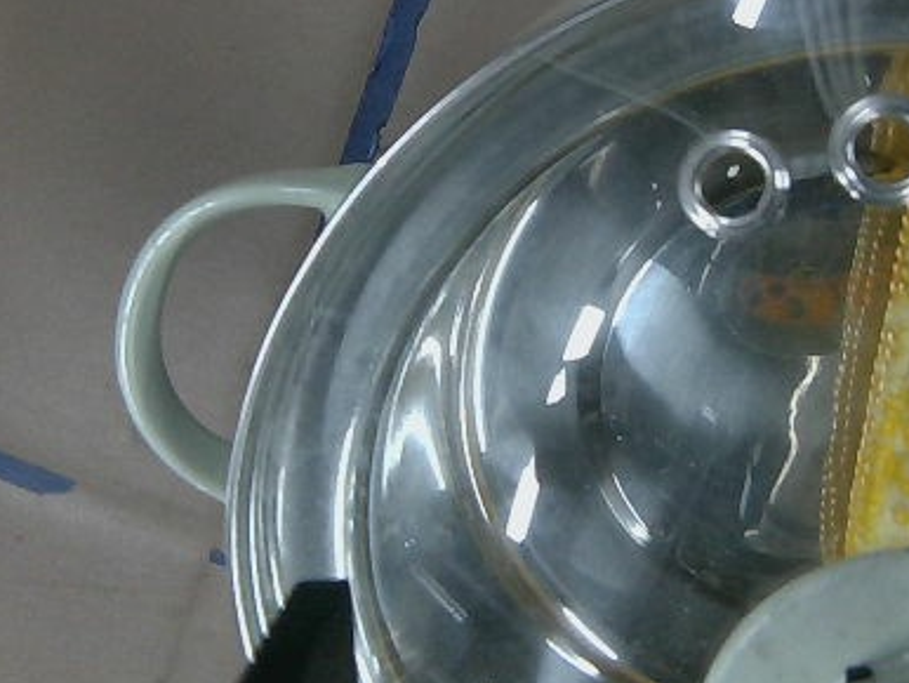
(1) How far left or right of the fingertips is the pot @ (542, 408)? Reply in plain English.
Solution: For the fingers to line up with the pot @ (542, 408), the hand should shift 2.7cm left.
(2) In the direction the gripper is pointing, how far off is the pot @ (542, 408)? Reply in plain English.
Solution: The approach depth from the fingertips to the pot @ (542, 408) is about 12.8cm.
